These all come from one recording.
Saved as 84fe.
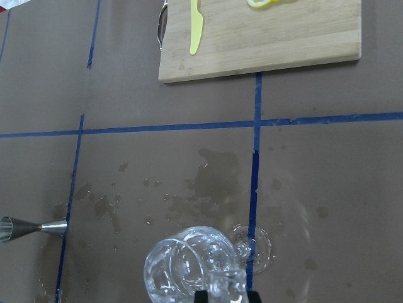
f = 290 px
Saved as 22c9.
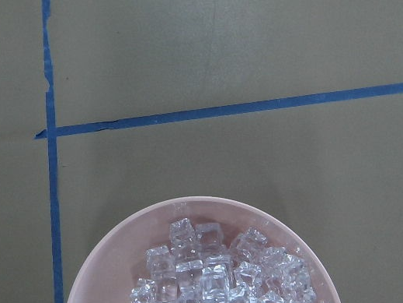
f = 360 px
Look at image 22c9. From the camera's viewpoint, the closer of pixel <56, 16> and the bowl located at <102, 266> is the bowl located at <102, 266>.
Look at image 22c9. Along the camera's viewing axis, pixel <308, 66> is 0.38 m out.
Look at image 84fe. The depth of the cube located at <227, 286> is 0.15 m.
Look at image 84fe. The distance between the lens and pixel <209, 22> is 0.50 m.
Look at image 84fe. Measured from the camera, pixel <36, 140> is 0.71 m away.
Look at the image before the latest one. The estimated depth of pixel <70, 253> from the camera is 0.59 m.
